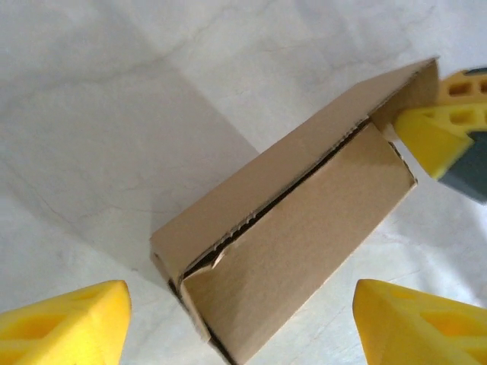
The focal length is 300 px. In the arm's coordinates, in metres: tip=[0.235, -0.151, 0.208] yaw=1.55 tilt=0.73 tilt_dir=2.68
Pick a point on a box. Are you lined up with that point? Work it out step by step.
Box: at (246, 255)
Where the gripper would land if lowered vertically: (207, 281)
Error right in the picture ≈ 0.018 m
Error up in the picture ≈ 0.011 m
Picture right, in the arm's axes = (cos(yaw), sin(yaw)) = (cos(1.55), sin(1.55)) = (0.021, 1.000)
Picture up, in the arm's axes = (-sin(yaw), cos(yaw)) = (-1.000, 0.021)
Move = error right × picture right + error up × picture up = 0.018 × (0.021, 1.000) + 0.011 × (-1.000, 0.021) = (-0.011, 0.018) m
Goal = tip + move = (0.235, -0.151) + (-0.011, 0.018) = (0.224, -0.133) m
Length of the move = √((-0.011)² + 0.018²) = 0.021 m
Lined up (within 0.02 m)? 0.021 ≥ 0.02, so no
